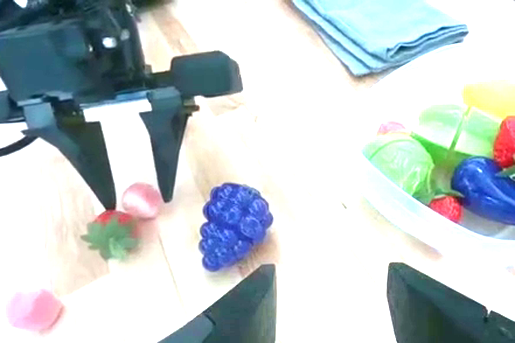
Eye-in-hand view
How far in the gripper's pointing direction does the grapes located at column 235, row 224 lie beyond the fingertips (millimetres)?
137
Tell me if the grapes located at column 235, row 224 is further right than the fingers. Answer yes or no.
No
